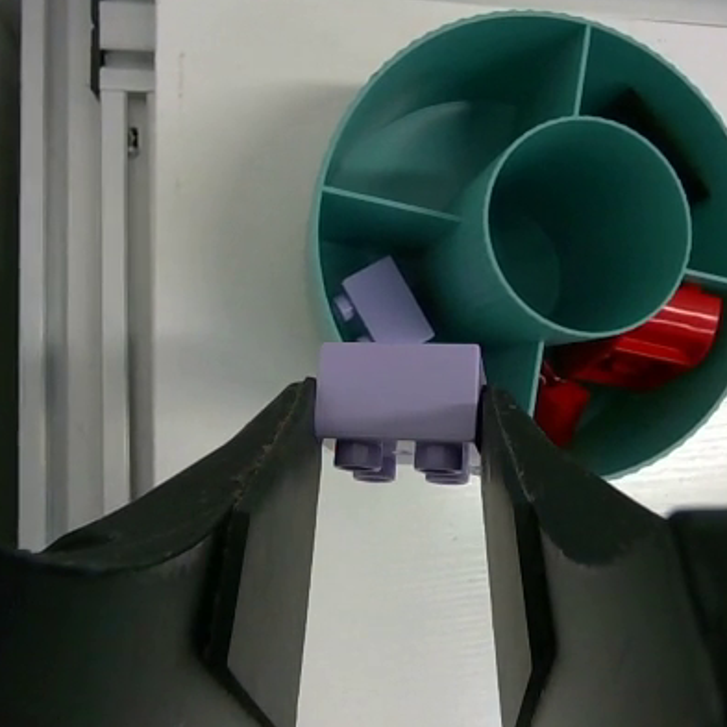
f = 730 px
Query: Does a leftward nudge carry the teal divided bowl at (544, 174) toward the centre or away from the centre of the image?
Result: toward the centre
Query: Scanning sideways across the image, starting from which edge, right or left, would the teal divided bowl at (544, 174) turn up later?
Result: left
